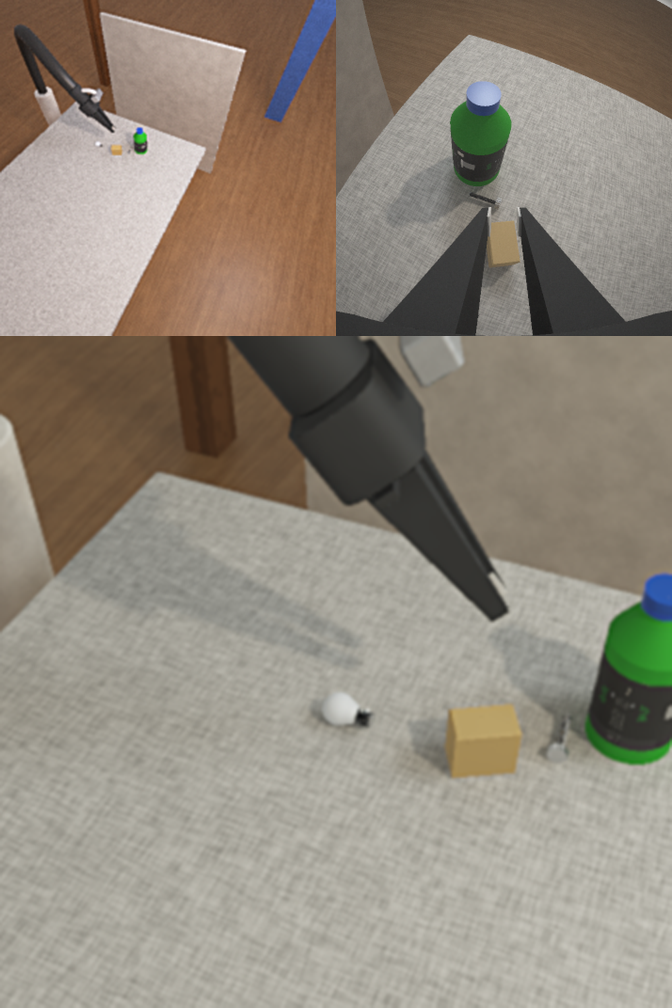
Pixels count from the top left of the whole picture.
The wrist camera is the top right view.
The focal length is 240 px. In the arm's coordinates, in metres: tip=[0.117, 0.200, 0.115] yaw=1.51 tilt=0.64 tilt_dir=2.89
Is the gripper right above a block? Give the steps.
Block: pixel (503, 245)
Going straight down, the gripper lands at: (491, 240)
Offset right in the image ≈ 0.012 m
Offset up in the image ≈ -0.004 m
Image right, in the arm's axes = (cos(yaw), sin(yaw)) = (cos(1.51), sin(1.51)) = (0.061, 0.998)
Image up, in the arm's axes = (-sin(yaw), cos(yaw)) = (-0.998, 0.061)
Move = offset right × image right + offset up × image up = 0.012 × (0.061, 0.998) + (-0.004) × (-0.998, 0.061) = (0.005, 0.012) m
Goal = tip + move = (0.117, 0.200) + (0.005, 0.012) = (0.122, 0.212) m
Length of the move = √(0.005² + 0.012²) = 0.013 m
Lined up (within 0.02 m)? 0.013 < 0.02, so yes
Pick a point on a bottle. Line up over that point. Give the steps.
Bottle: pixel (479, 134)
Going straight down, the gripper lands at: (491, 240)
Offset right in the image ≈ -0.017 m
Offset up in the image ≈ 0.082 m
Image right, in the arm's axes = (cos(yaw), sin(yaw)) = (cos(1.51), sin(1.51)) = (0.061, 0.998)
Image up, in the arm's axes = (-sin(yaw), cos(yaw)) = (-0.998, 0.061)
Move = offset right × image right + offset up × image up = -0.017 × (0.061, 0.998) + 0.082 × (-0.998, 0.061) = (-0.083, -0.012) m
Goal = tip + move = (0.117, 0.200) + (-0.083, -0.012) = (0.034, 0.188) m
Length of the move = √((-0.083)² + (-0.012)²) = 0.084 m
Lined up before the move (within 0.02 m)? 0.084 ≥ 0.02, so no
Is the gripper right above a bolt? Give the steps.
Bolt: pixel (487, 199)
Going straight down, the gripper lands at: (491, 240)
Offset right in the image ≈ -0.002 m
Offset up in the image ≈ 0.054 m
Image right, in the arm's axes = (cos(yaw), sin(yaw)) = (cos(1.51), sin(1.51)) = (0.061, 0.998)
Image up, in the arm's axes = (-sin(yaw), cos(yaw)) = (-0.998, 0.061)
Move = offset right × image right + offset up × image up = -0.002 × (0.061, 0.998) + 0.054 × (-0.998, 0.061) = (-0.054, 0.001) m
Goal = tip + move = (0.117, 0.200) + (-0.054, 0.001) = (0.063, 0.201) m
Length of the move = √((-0.054)² + 0.001²) = 0.054 m
Lined up (within 0.02 m)? 0.054 ≥ 0.02, so no
